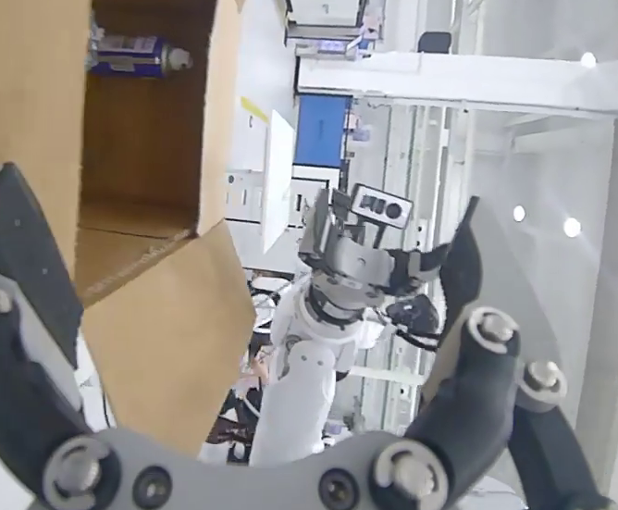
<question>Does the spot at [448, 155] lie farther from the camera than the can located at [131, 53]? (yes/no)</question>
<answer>yes</answer>
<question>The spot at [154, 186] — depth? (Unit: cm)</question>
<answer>47.4 cm</answer>
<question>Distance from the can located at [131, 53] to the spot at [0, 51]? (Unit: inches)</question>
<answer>12.5 in</answer>
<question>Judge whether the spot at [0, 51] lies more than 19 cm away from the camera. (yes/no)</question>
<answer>no</answer>
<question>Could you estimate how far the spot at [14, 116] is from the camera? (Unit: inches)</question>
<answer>5.1 in</answer>
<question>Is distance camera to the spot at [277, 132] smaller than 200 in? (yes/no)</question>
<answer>yes</answer>
